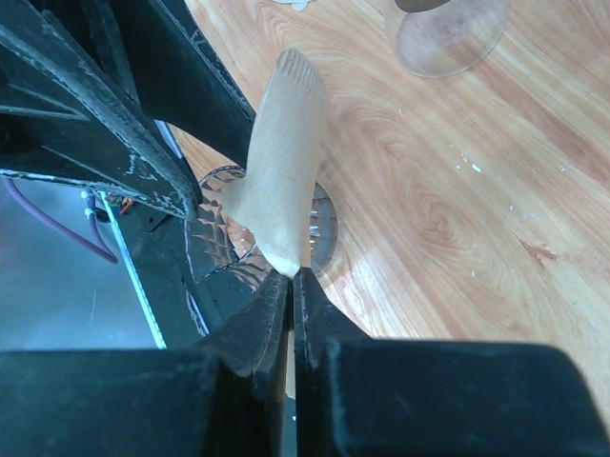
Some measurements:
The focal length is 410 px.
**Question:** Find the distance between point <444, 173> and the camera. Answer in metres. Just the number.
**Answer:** 0.319

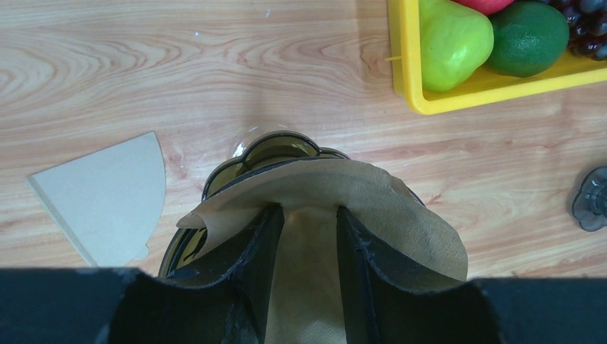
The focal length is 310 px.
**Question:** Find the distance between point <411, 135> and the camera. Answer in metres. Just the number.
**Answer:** 0.333

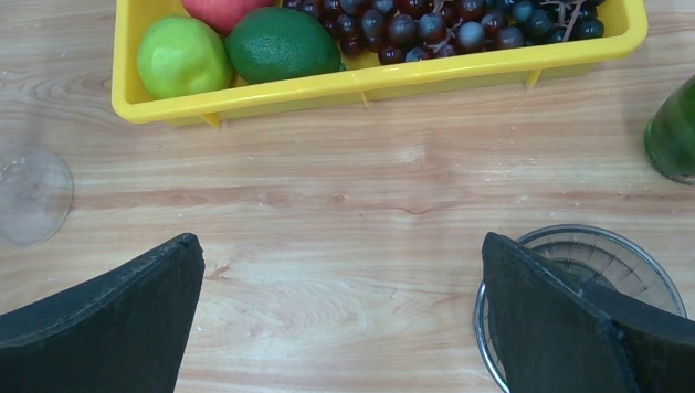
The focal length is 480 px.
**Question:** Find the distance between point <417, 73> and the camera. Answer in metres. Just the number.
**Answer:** 0.313

